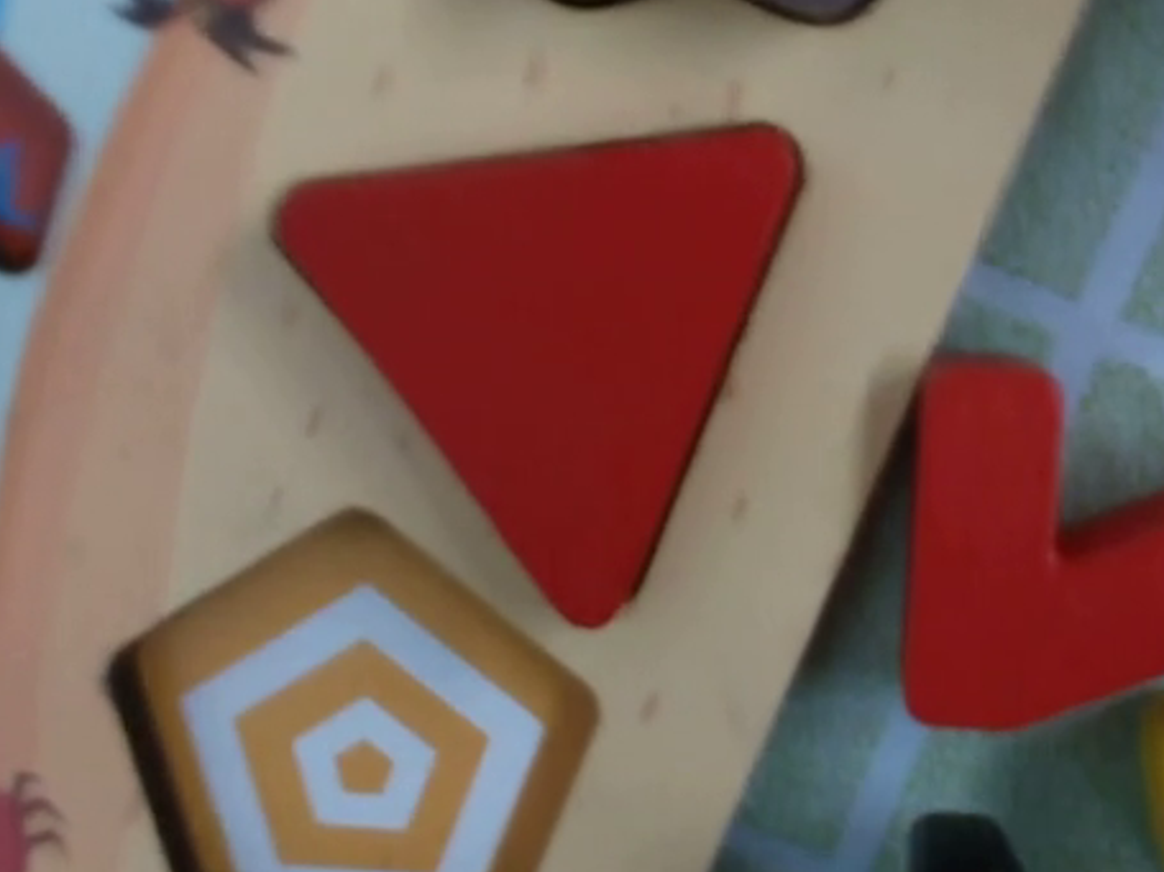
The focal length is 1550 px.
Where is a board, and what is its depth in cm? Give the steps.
Location: (200, 412)
Opposite edges: (44, 285), (813, 620)
Span in pixels = √((813 - 44)² + (620 - 285)²) = 839 px
Actual span ≈ 6.0 cm
Depth = focal length × actual span / span in pixels = 1550 × 6.0 / 839 = 11.1 cm
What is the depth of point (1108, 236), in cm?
11.3
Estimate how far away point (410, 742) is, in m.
0.119
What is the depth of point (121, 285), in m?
0.111
